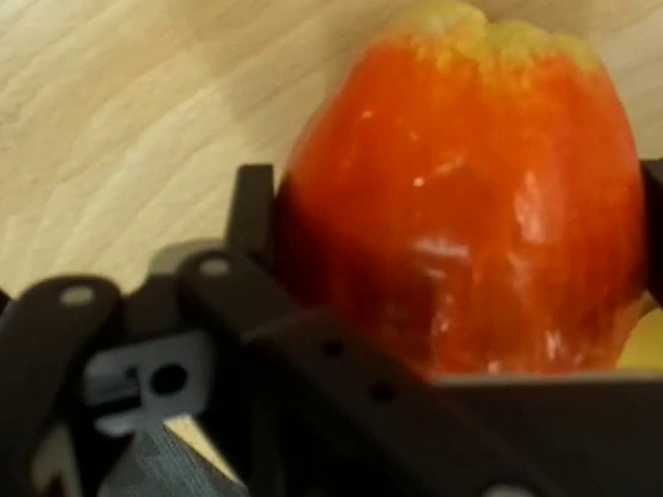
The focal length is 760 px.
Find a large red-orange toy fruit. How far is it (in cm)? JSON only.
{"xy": [461, 220], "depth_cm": 11.9}
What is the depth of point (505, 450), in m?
0.073
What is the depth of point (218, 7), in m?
0.164
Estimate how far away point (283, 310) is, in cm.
10.1
